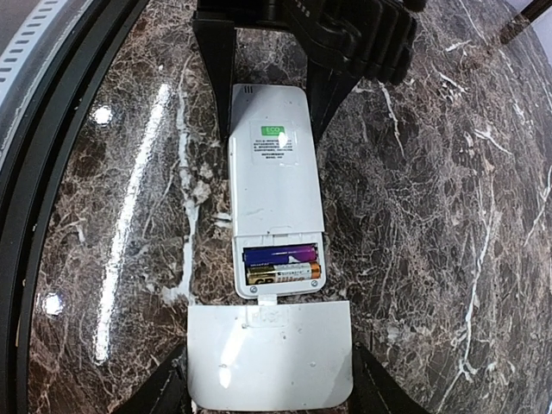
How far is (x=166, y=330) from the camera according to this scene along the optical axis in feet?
0.52

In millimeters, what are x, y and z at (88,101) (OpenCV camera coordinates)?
(-131, -78, 179)

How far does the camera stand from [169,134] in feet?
0.61

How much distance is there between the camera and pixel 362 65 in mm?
75

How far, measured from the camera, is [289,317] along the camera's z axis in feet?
0.29

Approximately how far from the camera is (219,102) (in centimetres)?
15.5

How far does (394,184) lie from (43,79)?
0.954 ft

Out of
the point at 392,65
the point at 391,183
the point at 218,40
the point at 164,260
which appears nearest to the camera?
the point at 392,65

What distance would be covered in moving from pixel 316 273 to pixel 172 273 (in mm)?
86

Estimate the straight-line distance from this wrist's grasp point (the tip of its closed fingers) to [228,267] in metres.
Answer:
0.09

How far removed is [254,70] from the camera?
21.0cm

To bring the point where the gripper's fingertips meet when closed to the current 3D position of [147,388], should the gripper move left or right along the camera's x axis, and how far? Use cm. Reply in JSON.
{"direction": "left", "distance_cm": 3.4}

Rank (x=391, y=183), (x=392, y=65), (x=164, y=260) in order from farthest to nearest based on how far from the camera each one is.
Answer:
1. (x=391, y=183)
2. (x=164, y=260)
3. (x=392, y=65)

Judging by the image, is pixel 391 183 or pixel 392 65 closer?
pixel 392 65

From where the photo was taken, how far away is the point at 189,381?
0.08 metres

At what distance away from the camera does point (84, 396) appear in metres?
0.14

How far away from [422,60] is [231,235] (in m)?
0.26

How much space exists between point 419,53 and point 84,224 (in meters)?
0.34

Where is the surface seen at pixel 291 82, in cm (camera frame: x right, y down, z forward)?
(1.8, -9.7, 21.4)

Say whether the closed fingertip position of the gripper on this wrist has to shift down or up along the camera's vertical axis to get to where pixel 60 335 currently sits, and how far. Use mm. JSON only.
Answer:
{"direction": "down", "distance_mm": 29}

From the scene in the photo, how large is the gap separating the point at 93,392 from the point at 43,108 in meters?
0.20

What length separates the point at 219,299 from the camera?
6.67 inches

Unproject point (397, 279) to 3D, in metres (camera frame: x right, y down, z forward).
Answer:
(0.093, 0.052, 0.195)

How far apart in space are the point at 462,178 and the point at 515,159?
0.390 ft

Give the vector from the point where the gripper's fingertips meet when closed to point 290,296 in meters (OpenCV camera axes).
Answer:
(0.013, 0.003, 0.084)

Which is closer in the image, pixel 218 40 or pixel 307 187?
pixel 218 40
